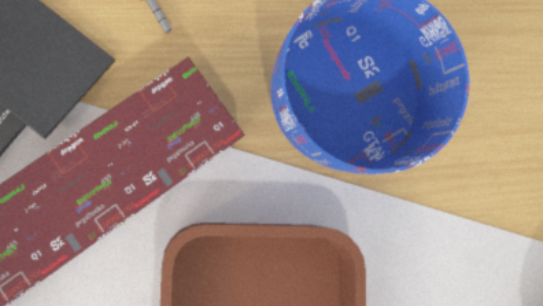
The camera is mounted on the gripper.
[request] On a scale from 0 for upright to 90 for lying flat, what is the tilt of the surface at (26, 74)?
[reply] 81°
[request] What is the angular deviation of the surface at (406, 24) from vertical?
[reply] 4°
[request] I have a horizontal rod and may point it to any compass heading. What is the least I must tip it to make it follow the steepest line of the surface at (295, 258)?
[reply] 0°
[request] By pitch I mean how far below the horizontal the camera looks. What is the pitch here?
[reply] 80°
